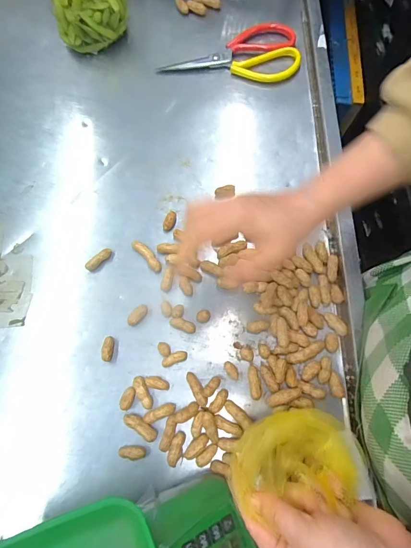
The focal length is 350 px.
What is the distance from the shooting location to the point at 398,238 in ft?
1.89

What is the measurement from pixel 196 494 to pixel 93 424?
0.14m

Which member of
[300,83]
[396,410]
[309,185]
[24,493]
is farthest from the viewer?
[300,83]

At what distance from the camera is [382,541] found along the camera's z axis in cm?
22.5

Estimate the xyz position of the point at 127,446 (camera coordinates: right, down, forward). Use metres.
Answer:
(-0.089, 0.197, 0.398)

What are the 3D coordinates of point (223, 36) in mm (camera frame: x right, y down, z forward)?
(30, -407, 595)

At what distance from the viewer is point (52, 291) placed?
0.46 meters

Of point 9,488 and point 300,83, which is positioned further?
point 300,83

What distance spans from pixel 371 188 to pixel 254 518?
27.7 centimetres

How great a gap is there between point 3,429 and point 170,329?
0.750 ft

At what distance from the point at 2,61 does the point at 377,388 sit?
0.74 meters

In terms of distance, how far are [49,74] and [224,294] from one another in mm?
484

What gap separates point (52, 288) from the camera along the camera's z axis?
0.47 metres

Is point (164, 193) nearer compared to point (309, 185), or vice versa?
point (309, 185)

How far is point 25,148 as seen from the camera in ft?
1.78

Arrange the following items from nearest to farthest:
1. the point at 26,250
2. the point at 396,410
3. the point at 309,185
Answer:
the point at 396,410 < the point at 309,185 < the point at 26,250

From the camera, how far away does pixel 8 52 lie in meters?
0.61

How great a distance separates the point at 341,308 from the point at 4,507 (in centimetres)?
45.2

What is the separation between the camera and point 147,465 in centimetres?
39.7

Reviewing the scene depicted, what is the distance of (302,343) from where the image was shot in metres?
0.42

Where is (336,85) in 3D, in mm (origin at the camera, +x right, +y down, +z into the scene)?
(314, -451, 831)

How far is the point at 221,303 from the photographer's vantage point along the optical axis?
1.465 ft

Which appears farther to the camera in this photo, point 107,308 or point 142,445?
point 107,308
